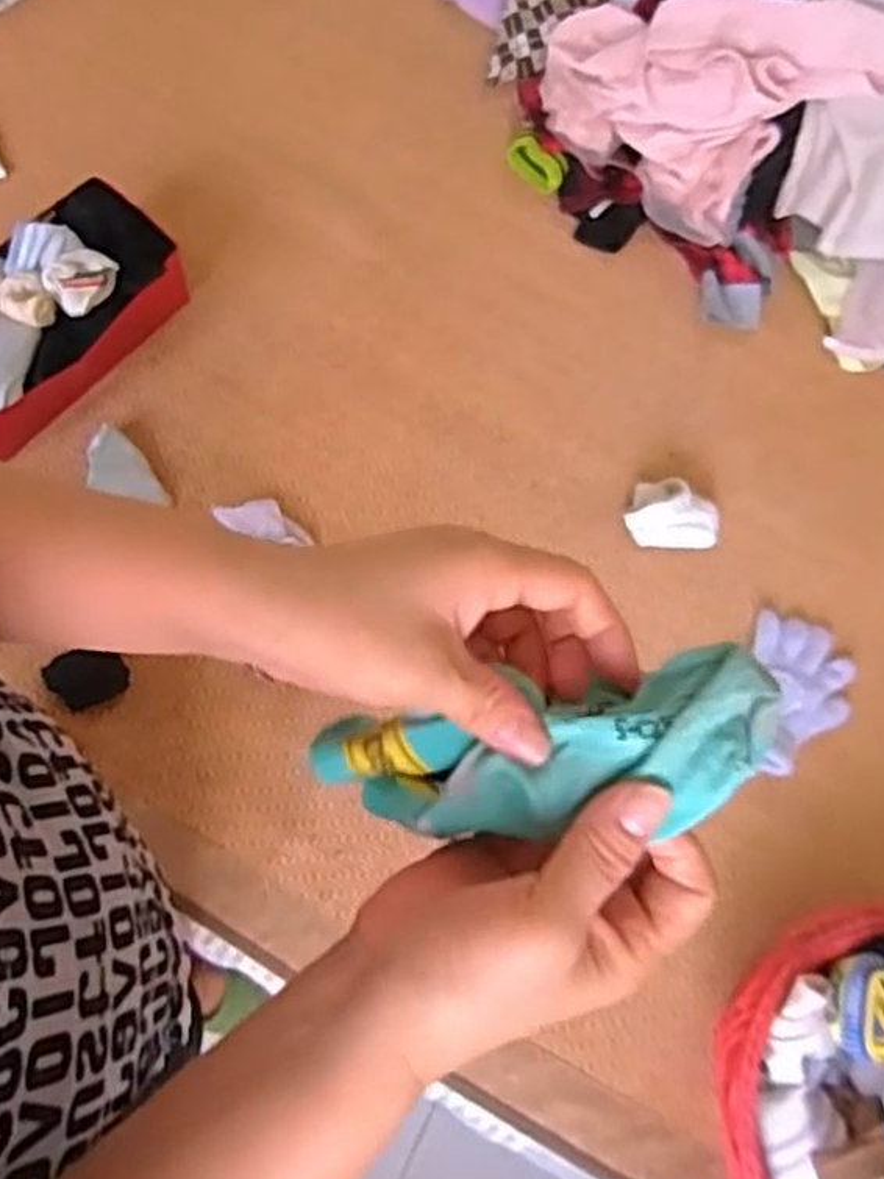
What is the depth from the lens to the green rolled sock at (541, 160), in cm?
109.2
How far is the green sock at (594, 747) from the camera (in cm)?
35.2
